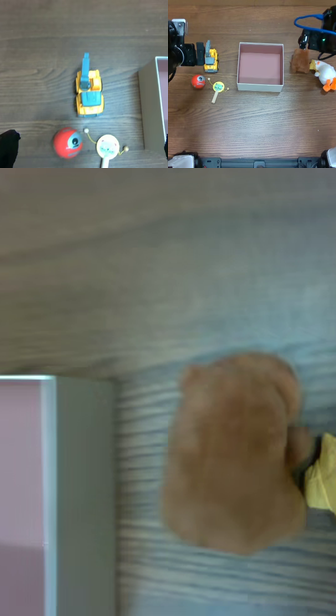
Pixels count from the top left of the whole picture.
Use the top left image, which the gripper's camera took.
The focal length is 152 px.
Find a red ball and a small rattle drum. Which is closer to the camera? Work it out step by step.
Red ball: pixel (67, 142), depth ≈ 28.0 cm
Small rattle drum: pixel (107, 147), depth ≈ 33.1 cm
Comparison: 28.0 < 33.1
Closer to the camera: red ball
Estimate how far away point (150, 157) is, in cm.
34.5
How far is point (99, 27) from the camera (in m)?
0.413
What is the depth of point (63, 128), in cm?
31.1
